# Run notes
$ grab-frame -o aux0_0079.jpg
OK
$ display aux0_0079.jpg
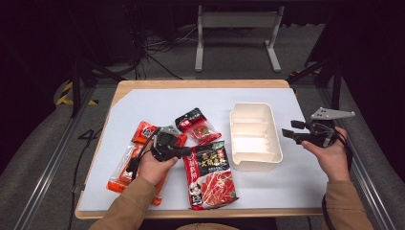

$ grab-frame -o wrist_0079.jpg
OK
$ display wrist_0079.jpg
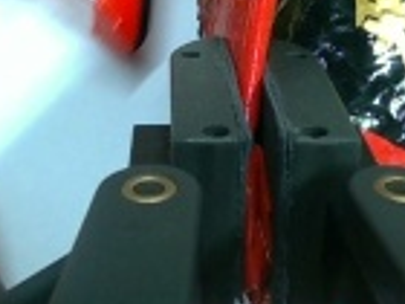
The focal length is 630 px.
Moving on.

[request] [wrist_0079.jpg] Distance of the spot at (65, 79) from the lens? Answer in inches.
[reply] 6.0
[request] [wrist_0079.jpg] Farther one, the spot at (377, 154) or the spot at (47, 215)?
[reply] spot at (47, 215)
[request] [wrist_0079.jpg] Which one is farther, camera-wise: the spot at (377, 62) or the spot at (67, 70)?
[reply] spot at (67, 70)
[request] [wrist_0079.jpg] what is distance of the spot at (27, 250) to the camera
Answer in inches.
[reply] 5.3
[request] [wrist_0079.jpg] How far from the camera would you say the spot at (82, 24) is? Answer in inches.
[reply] 6.2
